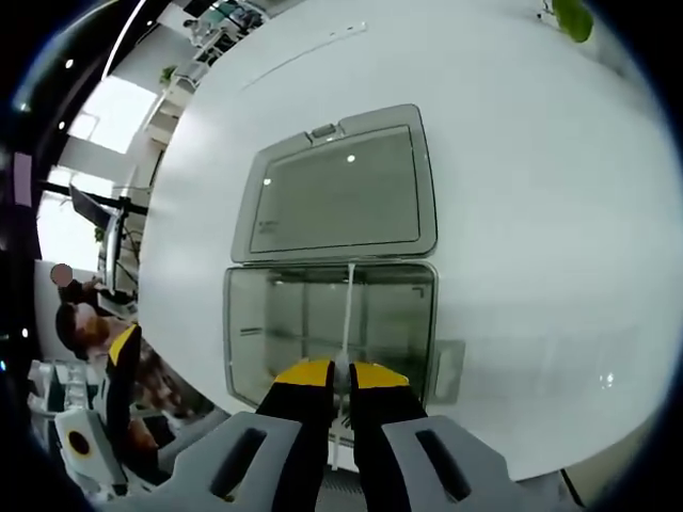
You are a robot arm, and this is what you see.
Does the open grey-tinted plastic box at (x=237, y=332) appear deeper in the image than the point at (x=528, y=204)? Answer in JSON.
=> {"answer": true}
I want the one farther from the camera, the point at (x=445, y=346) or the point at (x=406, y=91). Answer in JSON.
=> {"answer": "point at (x=406, y=91)"}
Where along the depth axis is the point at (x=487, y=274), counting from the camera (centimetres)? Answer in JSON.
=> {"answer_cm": 12.6}
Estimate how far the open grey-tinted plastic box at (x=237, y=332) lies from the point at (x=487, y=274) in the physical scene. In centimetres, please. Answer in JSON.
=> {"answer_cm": 20.0}
